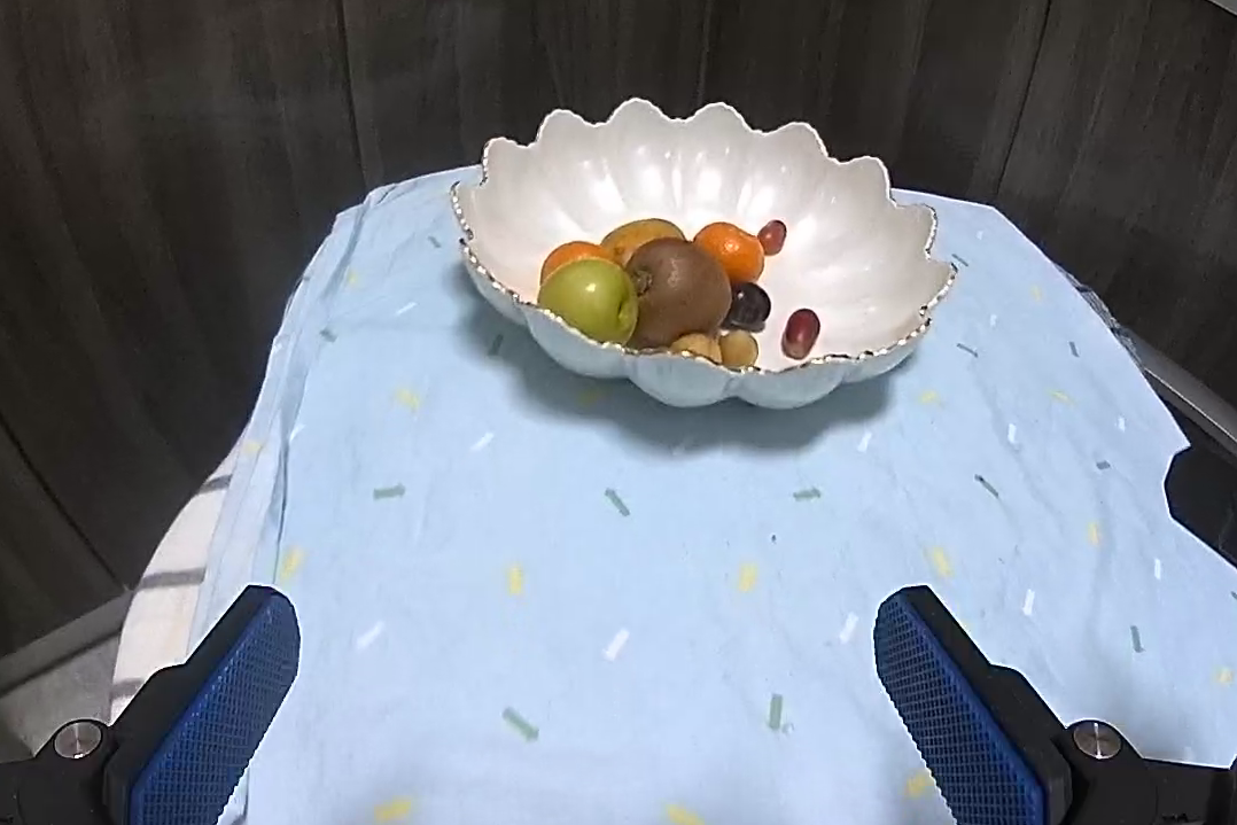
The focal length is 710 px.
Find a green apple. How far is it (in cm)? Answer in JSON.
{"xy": [590, 297], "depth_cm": 31.7}
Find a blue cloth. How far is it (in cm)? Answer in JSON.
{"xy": [653, 588], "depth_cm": 27.9}
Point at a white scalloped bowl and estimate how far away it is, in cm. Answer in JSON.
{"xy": [825, 209], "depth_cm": 44.8}
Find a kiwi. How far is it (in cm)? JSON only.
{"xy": [682, 292], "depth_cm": 34.0}
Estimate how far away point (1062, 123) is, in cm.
47.2
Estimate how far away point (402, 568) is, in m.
0.278
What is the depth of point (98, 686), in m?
0.629
